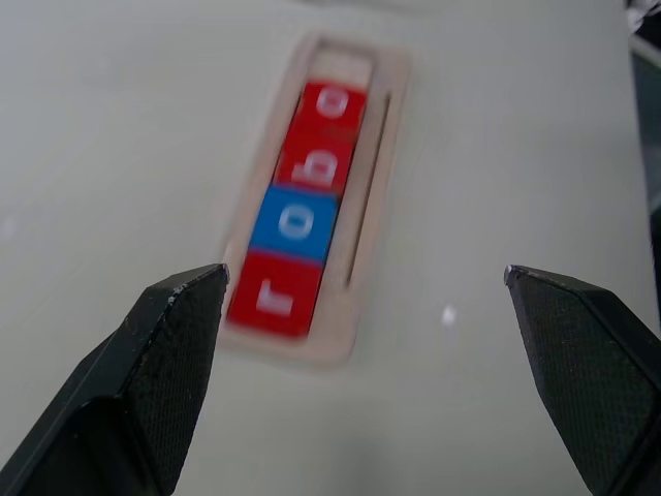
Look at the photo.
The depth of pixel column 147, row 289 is 7 centimetres.
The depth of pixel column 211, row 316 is 9 centimetres.
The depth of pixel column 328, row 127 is 19 centimetres.
